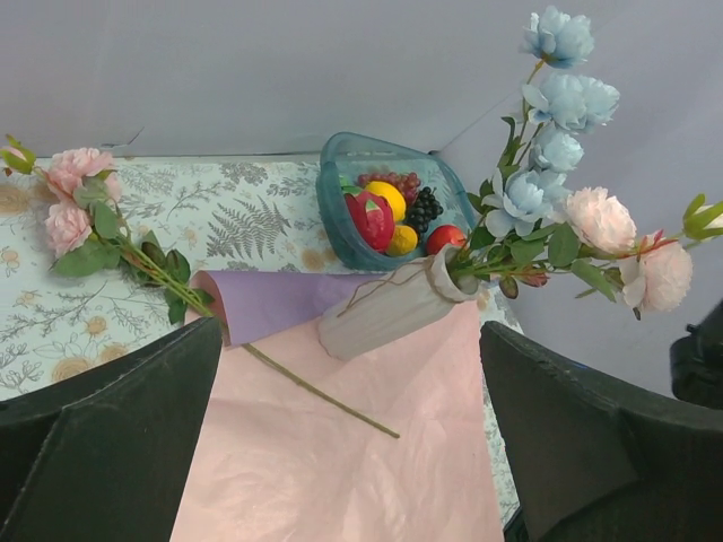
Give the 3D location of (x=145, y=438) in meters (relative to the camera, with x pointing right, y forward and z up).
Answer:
(-0.046, 0.097, -0.036)

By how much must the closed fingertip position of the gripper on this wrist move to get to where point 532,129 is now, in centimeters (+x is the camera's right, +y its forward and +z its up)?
(18.1, 29.0, 16.4)

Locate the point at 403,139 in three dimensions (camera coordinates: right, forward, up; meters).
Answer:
(0.111, 0.958, 0.294)

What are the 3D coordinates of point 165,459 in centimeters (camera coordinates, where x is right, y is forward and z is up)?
(-4.6, 10.7, -4.5)

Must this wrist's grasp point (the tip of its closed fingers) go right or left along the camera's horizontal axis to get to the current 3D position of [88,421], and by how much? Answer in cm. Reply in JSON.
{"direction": "left", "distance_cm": 4.4}

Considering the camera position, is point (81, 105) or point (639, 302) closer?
point (639, 302)

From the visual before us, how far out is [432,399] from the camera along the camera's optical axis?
738 mm

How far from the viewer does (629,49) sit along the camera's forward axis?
2.676ft

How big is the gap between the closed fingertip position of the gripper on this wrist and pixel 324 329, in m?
0.491

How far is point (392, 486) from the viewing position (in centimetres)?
61.9

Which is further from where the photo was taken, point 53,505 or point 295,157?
point 295,157

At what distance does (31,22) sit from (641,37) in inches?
36.79

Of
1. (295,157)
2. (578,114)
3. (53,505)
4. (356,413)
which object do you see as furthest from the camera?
(295,157)

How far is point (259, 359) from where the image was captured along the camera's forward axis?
1.861ft

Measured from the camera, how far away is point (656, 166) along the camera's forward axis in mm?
822

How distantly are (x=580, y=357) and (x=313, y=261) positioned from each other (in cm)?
66.4

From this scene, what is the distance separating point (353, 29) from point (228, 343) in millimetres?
425

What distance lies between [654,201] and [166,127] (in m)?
0.860

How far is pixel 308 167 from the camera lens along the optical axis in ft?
2.566

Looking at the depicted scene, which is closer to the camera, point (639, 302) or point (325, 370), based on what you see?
point (639, 302)

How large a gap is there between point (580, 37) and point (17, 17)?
0.488 metres

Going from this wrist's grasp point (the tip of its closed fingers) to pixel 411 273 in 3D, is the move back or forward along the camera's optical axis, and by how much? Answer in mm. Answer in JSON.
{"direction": "forward", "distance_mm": 371}

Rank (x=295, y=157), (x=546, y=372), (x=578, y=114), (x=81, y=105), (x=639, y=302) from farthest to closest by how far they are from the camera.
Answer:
(x=295, y=157) → (x=81, y=105) → (x=578, y=114) → (x=639, y=302) → (x=546, y=372)

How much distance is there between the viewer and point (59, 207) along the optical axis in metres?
0.445

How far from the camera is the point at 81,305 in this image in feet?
1.528

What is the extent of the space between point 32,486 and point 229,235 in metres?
0.577

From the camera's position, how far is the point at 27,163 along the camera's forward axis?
438 millimetres
